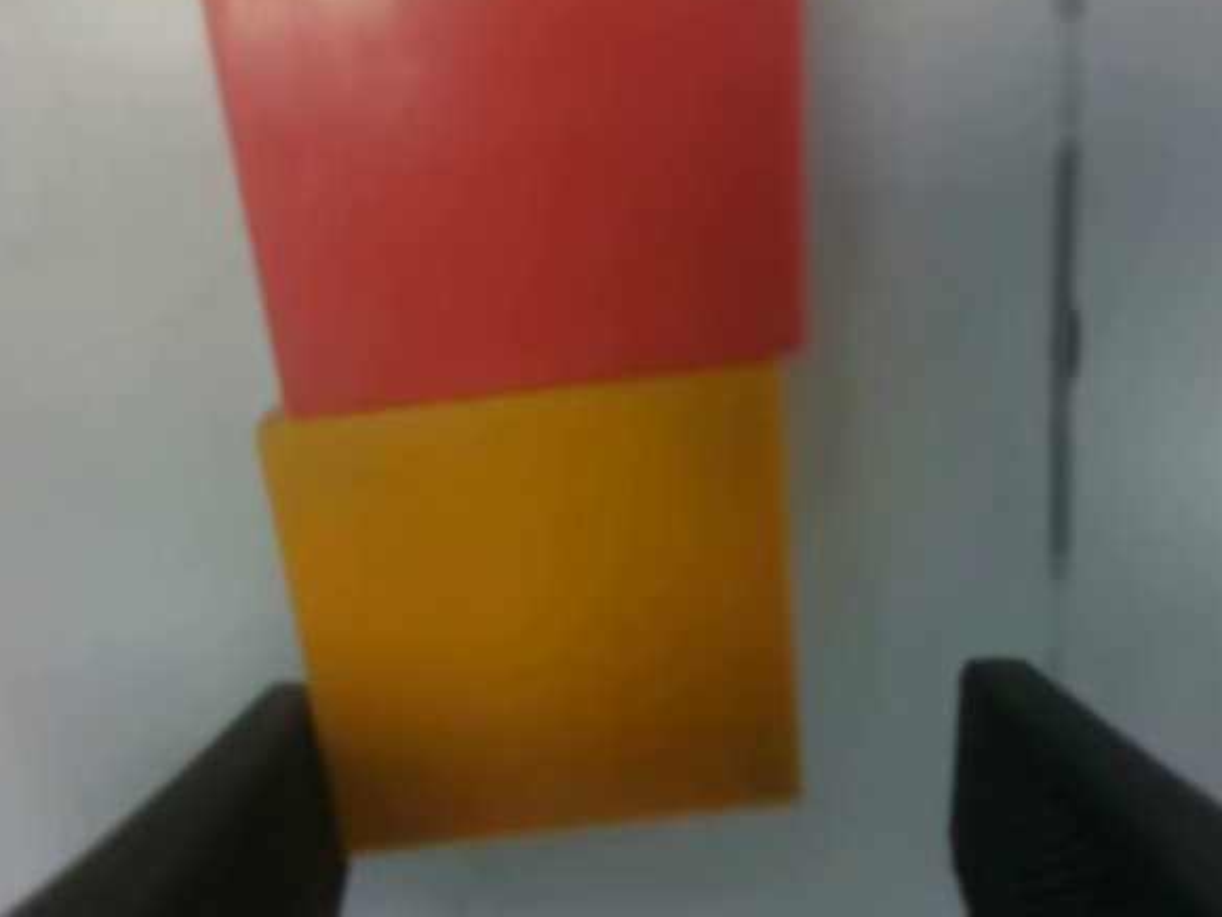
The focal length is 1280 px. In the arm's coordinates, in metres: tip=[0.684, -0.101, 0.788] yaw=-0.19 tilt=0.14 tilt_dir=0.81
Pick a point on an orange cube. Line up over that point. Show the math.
Orange cube: at (546, 601)
Where the gripper would land: (618, 732)
Error right in the picture ~ -0.008 m
Error up in the picture ~ 0.021 m
Picture right, in the arm's axes = (cos(yaw), sin(yaw)) = (cos(-0.19), sin(-0.19)) = (0.982, -0.189)
Picture up, in the arm's axes = (-sin(yaw), cos(yaw)) = (0.189, 0.982)
Move = error right * picture right + error up * picture up = -0.008 * (0.982, -0.189) + 0.021 * (0.189, 0.982) = (-0.004, 0.022) m
Goal = tip + move = (0.684, -0.101) + (-0.004, 0.022) = (0.680, -0.079) m
Distance to move = sqrt((-0.004)**2 + 0.022**2) = 0.022 m
Lined up already (within 0.02 m)? 0.022 >= 0.02, so no
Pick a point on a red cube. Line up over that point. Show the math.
Red cube: at (504, 138)
Where the gripper would land: (618, 732)
Error right in the picture ~ -0.011 m
Error up in the picture ~ 0.056 m
Picture right, in the arm's axes = (cos(yaw), sin(yaw)) = (cos(-0.19), sin(-0.19)) = (0.982, -0.189)
Picture up, in the arm's axes = (-sin(yaw), cos(yaw)) = (0.189, 0.982)
Move = error right * picture right + error up * picture up = -0.011 * (0.982, -0.189) + 0.056 * (0.189, 0.982) = (0.000, 0.057) m
Goal = tip + move = (0.684, -0.101) + (0.000, 0.057) = (0.684, -0.044) m
Distance to move = sqrt(0.000**2 + 0.057**2) = 0.057 m
Lined up already (within 0.02 m)? 0.057 >= 0.02, so no
